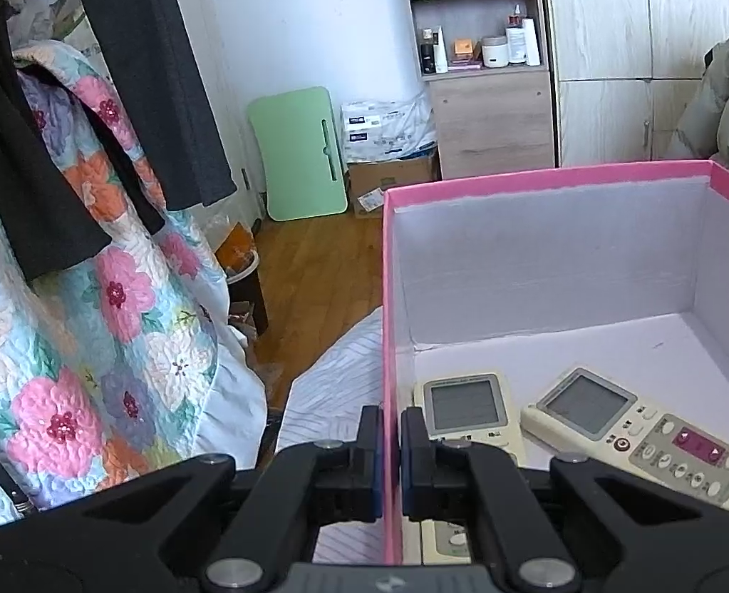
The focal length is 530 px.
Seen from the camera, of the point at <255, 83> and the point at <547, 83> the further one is the point at <255, 83>.
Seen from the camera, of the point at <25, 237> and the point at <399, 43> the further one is the point at <399, 43>.
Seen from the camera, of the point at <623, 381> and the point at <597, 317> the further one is the point at <597, 317>.
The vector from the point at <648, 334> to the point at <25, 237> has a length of 30.9 in.
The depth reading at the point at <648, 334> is 12.1 in.
